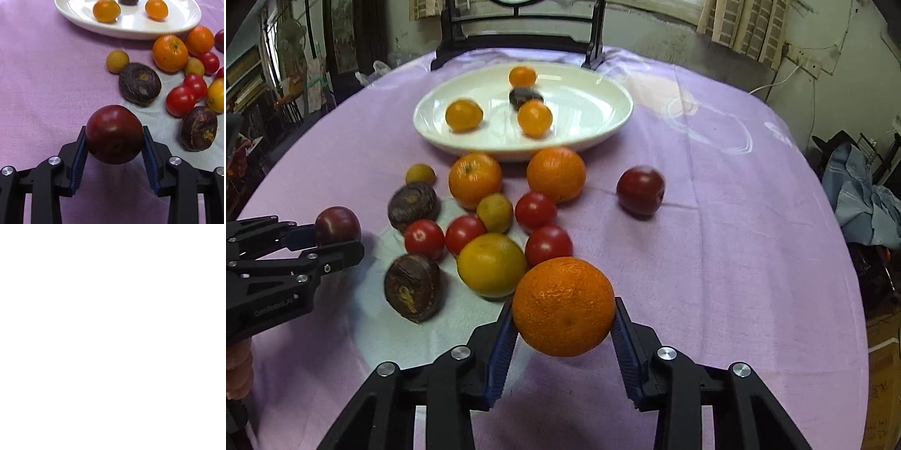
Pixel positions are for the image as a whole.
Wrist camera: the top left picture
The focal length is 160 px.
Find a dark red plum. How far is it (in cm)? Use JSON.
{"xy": [114, 134], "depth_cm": 9.4}
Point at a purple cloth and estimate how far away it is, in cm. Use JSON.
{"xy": [12, 76], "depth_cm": 16.9}
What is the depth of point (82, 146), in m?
0.096
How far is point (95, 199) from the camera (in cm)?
11.0
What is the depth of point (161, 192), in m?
0.064
